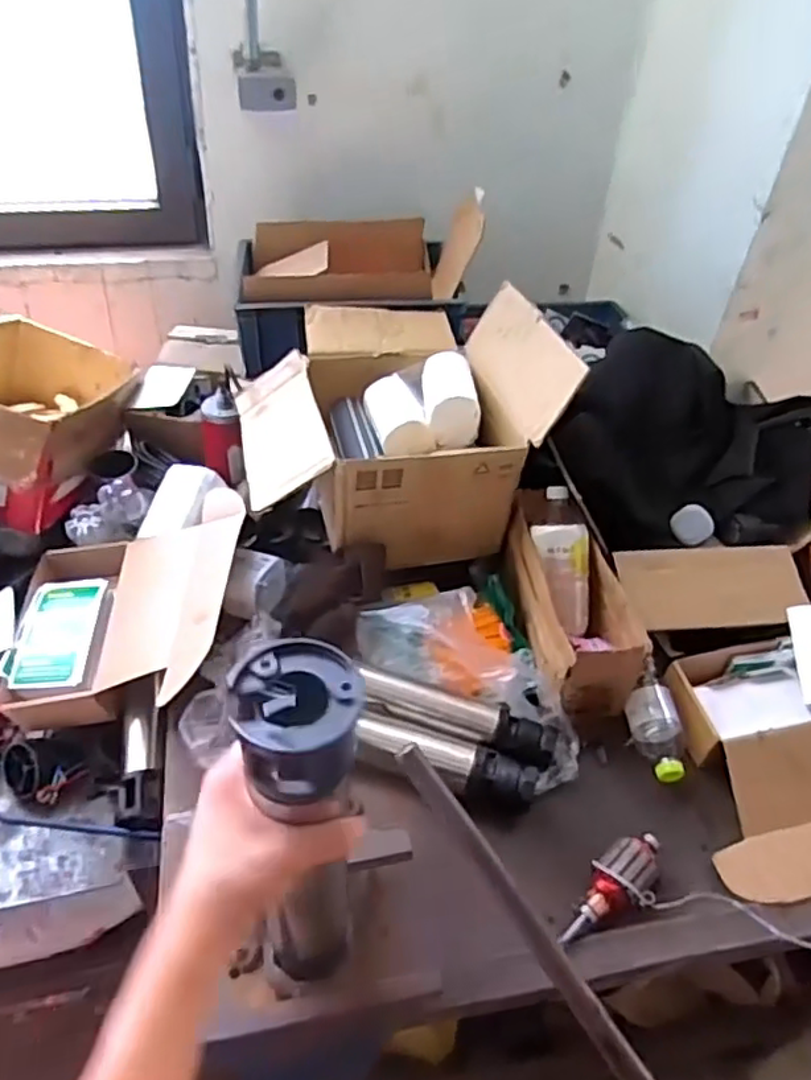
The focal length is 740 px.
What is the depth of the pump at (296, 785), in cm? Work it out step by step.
Endpoints: (294, 637), (294, 979)
Physical span ≈ 23.8 cm
Apparent span = 979 - 637 = 342 px
Depth = focal length * physical span / apparent span = 740 * 23.8 / 342 = 51.5 cm
